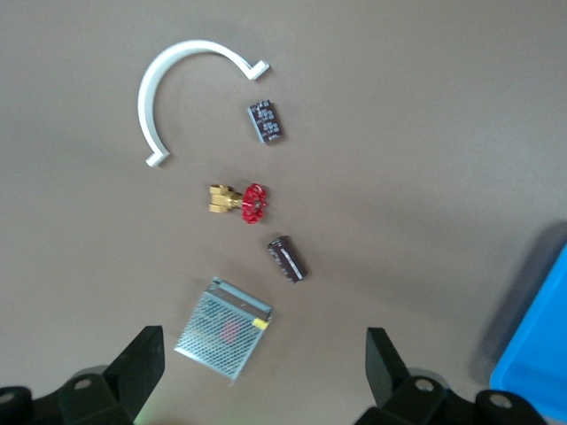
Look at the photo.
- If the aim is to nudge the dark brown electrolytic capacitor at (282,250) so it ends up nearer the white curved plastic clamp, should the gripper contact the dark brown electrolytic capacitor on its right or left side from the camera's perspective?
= right
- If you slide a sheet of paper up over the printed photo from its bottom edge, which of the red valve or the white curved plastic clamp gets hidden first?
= the red valve
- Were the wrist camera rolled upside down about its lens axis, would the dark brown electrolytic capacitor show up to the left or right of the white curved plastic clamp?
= left
